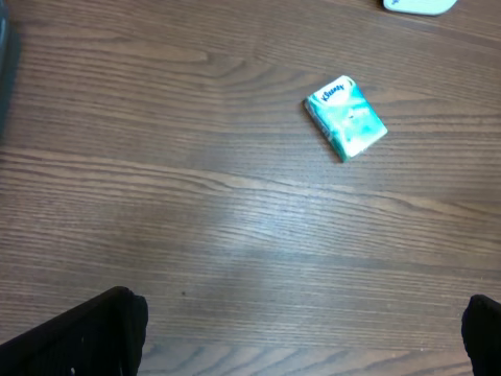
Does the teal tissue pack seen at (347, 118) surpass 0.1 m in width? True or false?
False

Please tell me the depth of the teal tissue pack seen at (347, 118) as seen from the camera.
The teal tissue pack seen at (347, 118) sits 13.3 in from the camera.

